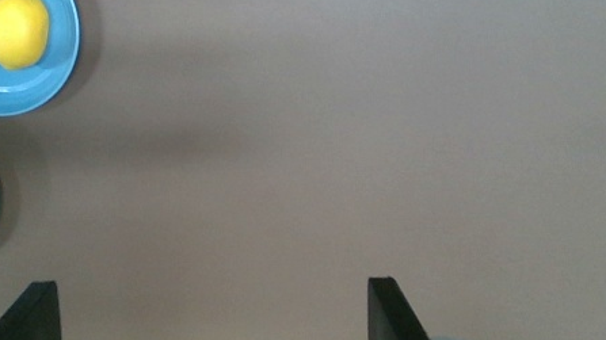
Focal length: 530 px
The gap from the gripper tips to the lemon at (x=16, y=19) is around 443 mm.
